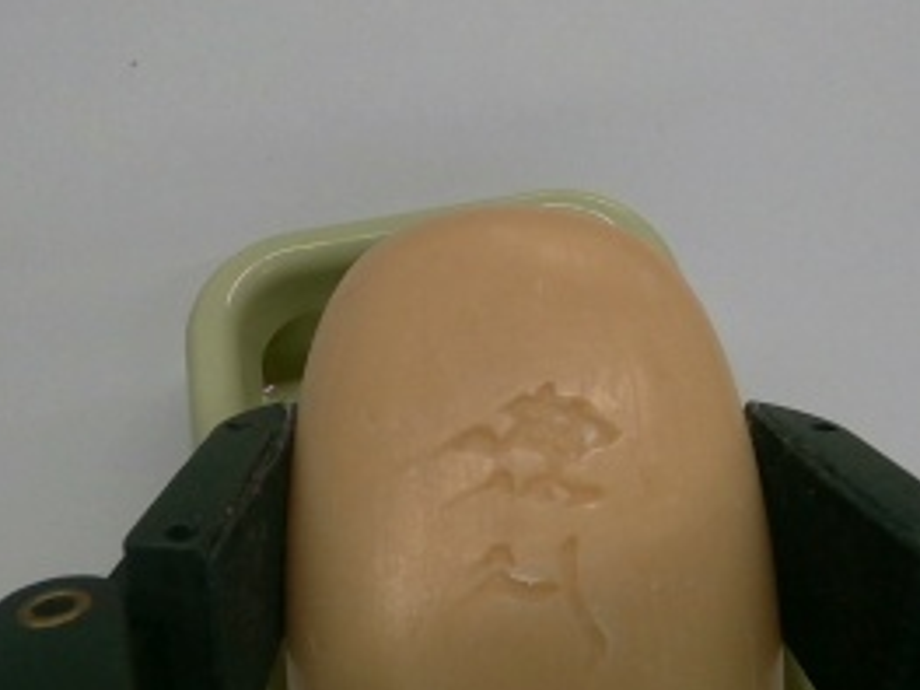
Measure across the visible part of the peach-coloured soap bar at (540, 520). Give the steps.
True size: about 5.3 cm
Endpoints: (292, 520), (764, 520)
Size in pixels = 764 - 292 = 472 px
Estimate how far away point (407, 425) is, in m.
0.081
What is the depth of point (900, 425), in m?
0.155
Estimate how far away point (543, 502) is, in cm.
7.7
